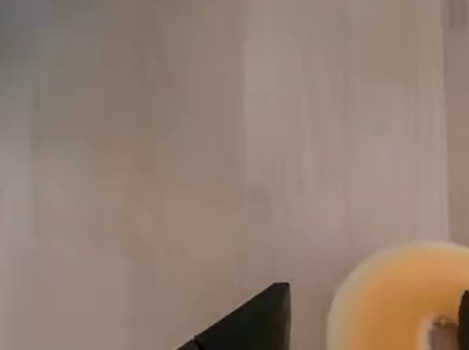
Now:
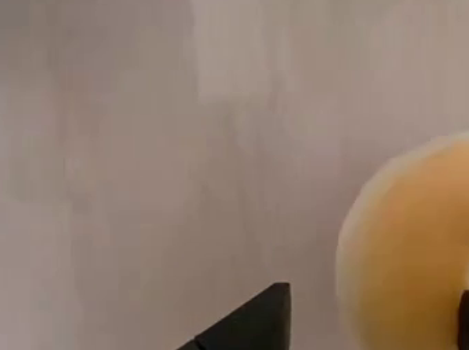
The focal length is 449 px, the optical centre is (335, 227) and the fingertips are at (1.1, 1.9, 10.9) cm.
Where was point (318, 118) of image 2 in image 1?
[326, 210]
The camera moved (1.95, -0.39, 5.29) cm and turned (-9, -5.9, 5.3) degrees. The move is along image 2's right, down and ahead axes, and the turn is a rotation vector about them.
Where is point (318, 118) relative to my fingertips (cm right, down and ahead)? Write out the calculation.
Match in image 1: (326, 210)
Lens distortion: small
Without the rotation = (326, 210) rotated by (9, 5.9, -5.3) degrees = (368, 137)
Disparity in x = 368 − 318 = 50 px
Pixels from centre = 368 − 335 = 33 px
Depth = (focal length × move right − pixels from centre × move ahead) ÷ disparity = (449 × 1.95 − 33 × 5.29) ÷ 50 = (875.55 − 174.57) ÷ 50 = 700.98 ÷ 50 = 14.0 cm
Right of the camera = (x − centre x) × depth ÷ focal length = (318 − 335) × 14.0 ÷ 449 = -0.5 cm
Down from the camera = (y − centre y) × depth ÷ focal length = (118 − 227) × 14.0 ÷ 449 = -3.4 cm
From the fingertips = (right, down, depth) − fingertips = (-0.5, -3.4, 14.0) − (1.1, 1.9, 10.9) = (-1.6, -5.3, 3.1) cm
Between the fingers? no
